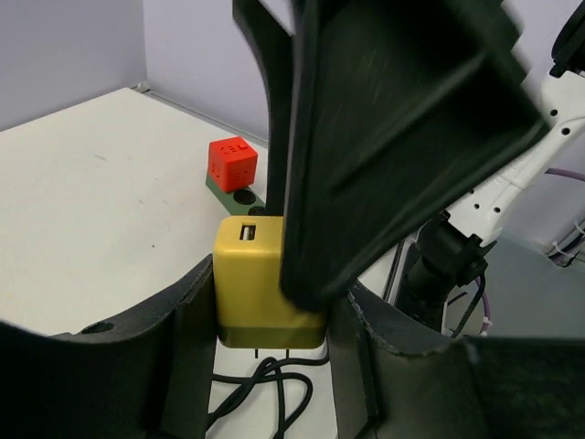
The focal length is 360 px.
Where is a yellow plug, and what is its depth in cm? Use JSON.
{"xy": [257, 319], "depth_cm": 12.1}
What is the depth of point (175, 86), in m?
0.87
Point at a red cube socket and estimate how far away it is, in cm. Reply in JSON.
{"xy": [232, 157], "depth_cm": 54.6}
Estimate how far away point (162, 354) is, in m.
0.07
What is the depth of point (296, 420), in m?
0.38
